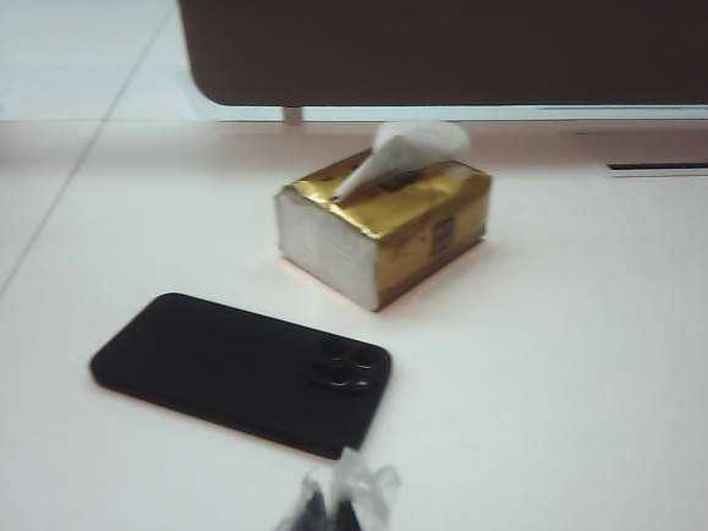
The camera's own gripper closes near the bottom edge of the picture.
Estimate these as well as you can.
> To grab the flat black phone at (240, 370), do I steer left or right?
left
> Would the gripper still be short of the gold foil tissue pack at (384, 226) after advancing 0.2 metres in the direction it points? Reply YES or NO.
YES
> Distance from the jaw tips to the flat black phone at (240, 370) along the approach axis? In metres, please. Just the number.
0.191
> Q: lateral offset of the gold foil tissue pack at (384, 226) from the end effector's fingertips. In metres, please. Just the number. Positive means right.
0.008
